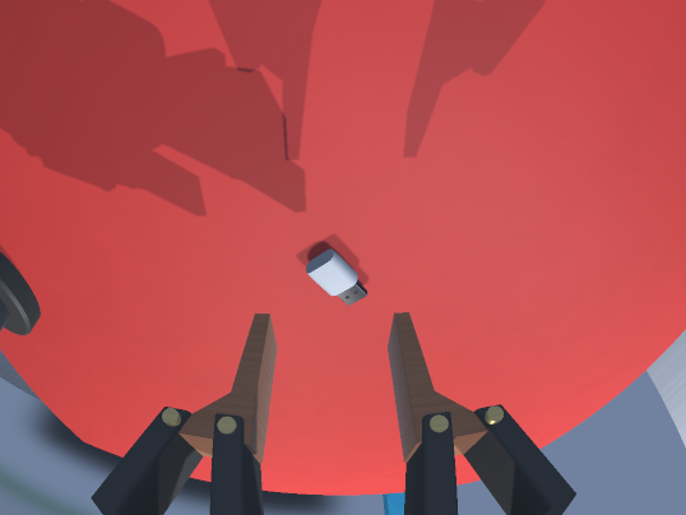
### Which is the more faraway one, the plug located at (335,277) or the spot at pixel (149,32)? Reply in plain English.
That's the plug located at (335,277).

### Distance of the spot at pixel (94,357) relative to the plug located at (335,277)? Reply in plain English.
It's about 23.8cm.

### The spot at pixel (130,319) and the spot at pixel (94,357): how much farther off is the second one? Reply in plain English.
It's 3.4cm farther away.

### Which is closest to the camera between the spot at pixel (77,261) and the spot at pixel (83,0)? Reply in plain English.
It's the spot at pixel (83,0).

